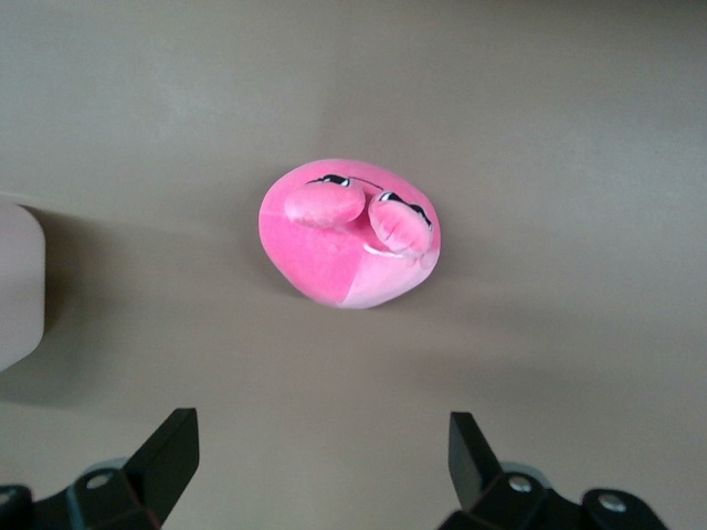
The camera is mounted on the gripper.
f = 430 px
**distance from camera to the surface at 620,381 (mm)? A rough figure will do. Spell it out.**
five hundred thirty-two millimetres

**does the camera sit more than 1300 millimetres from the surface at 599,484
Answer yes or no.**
no

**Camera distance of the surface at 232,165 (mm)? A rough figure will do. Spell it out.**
four hundred ninety-six millimetres

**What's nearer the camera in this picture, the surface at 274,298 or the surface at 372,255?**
the surface at 372,255

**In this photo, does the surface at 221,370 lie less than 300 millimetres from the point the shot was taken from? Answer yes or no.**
no

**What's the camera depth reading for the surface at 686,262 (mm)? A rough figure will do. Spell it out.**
five hundred five millimetres

